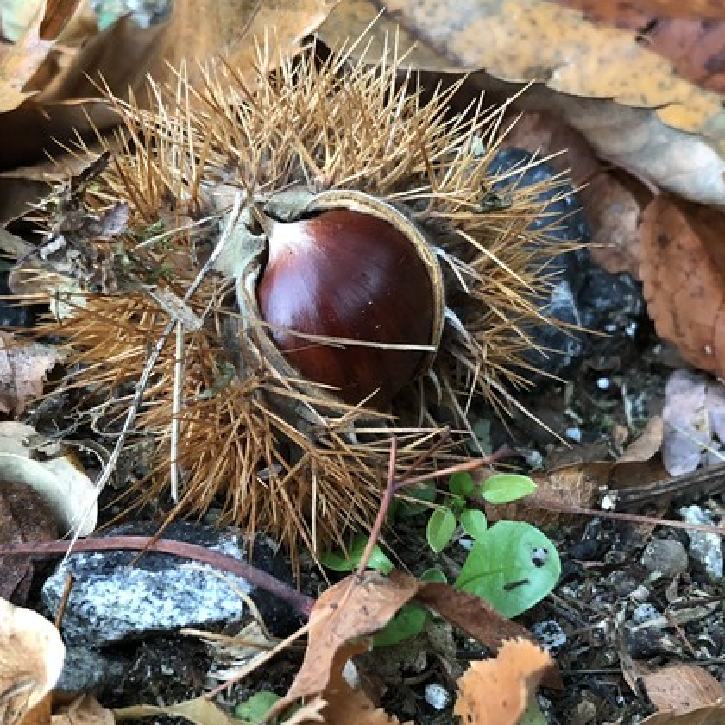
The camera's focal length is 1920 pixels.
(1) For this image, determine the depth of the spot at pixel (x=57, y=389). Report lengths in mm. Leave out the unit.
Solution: 262
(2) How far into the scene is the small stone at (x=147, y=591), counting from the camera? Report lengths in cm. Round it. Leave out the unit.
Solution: 24
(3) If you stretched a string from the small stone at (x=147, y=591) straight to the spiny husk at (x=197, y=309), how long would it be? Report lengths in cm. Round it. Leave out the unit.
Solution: 4
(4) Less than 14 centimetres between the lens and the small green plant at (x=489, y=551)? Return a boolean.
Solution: false
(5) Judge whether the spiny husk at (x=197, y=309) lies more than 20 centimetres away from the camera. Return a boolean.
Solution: true
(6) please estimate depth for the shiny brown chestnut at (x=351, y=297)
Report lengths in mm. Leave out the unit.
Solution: 242
